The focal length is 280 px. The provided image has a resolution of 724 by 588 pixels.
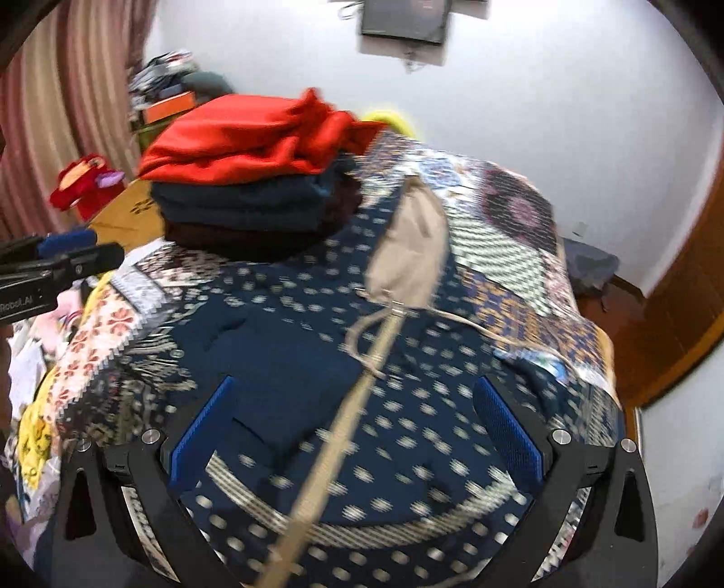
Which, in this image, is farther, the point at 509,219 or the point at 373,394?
the point at 509,219

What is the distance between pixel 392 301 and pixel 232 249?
249 millimetres

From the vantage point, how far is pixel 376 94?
1141mm

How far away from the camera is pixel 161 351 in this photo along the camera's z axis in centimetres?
25.4

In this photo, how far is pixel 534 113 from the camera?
3.043ft

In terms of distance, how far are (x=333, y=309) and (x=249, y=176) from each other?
0.178 meters

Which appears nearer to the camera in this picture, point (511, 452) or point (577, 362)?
point (511, 452)

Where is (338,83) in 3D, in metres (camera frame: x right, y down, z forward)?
(-0.074, -1.131, 1.138)

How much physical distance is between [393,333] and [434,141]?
4.346ft

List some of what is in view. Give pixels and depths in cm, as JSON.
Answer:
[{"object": "hoodie", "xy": [407, 407], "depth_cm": 23.8}, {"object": "bed", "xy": [520, 212], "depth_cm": 59.2}]

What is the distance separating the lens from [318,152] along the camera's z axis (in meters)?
0.259

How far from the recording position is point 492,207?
22.81 inches

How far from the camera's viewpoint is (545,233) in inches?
22.61

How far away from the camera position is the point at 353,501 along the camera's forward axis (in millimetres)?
152

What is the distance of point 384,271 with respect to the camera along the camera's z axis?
1.217 ft

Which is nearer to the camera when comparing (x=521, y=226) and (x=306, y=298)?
(x=306, y=298)

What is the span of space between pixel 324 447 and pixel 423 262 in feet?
0.833

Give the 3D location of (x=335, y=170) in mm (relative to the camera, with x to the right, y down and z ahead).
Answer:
(-23, -172, 343)
